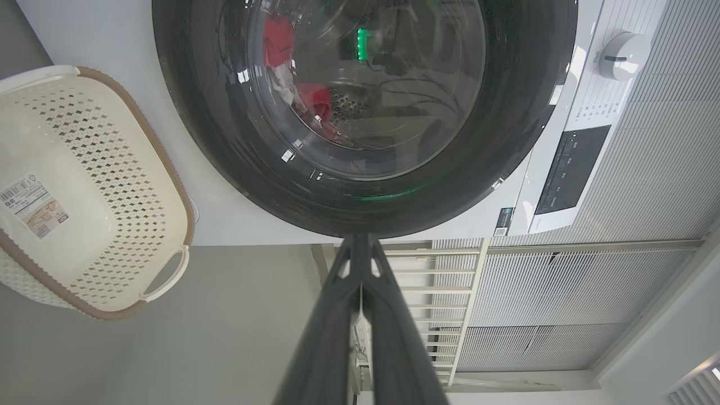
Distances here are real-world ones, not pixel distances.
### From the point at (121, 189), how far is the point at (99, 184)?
Approximately 3.2 cm.

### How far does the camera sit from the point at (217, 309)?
Approximately 73.6 cm.

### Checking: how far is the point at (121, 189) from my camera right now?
Approximately 43.3 cm.

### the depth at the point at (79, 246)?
Approximately 39.3 cm.

